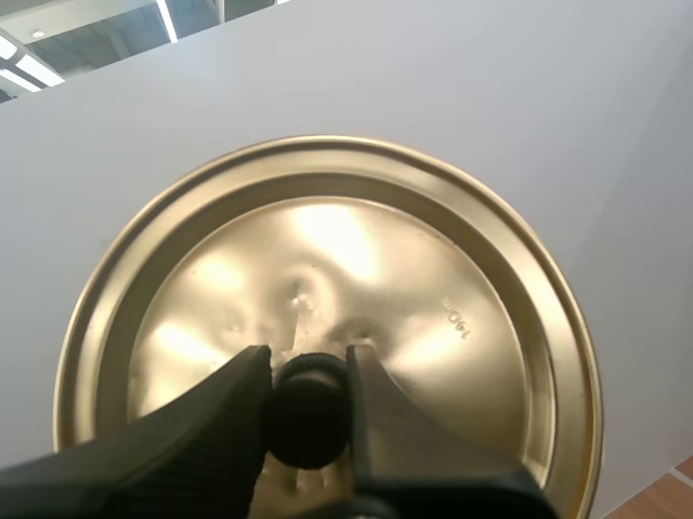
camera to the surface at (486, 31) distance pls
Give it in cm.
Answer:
~45.6 centimeters.
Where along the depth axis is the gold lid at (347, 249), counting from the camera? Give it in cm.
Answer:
~14.8 centimeters.
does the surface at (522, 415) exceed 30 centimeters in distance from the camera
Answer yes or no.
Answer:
No.
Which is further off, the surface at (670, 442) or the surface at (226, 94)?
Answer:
The surface at (670, 442).
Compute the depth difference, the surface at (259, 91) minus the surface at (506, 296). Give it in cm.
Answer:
~26.9 centimeters.
